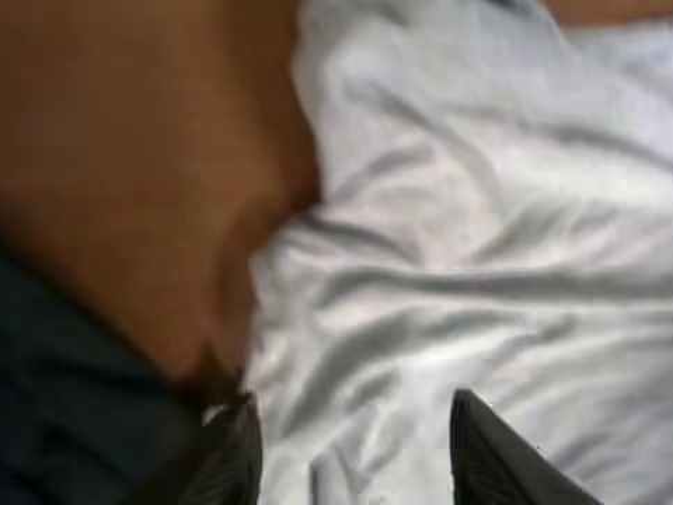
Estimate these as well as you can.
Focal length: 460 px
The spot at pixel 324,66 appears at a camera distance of 8.8 in.
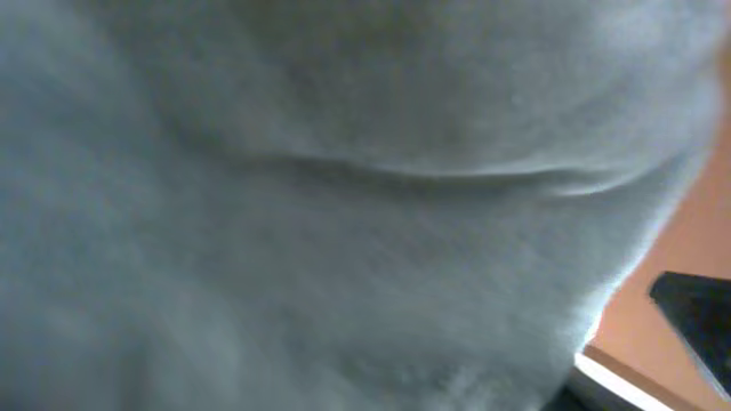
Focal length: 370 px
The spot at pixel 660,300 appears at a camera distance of 7.2 in.
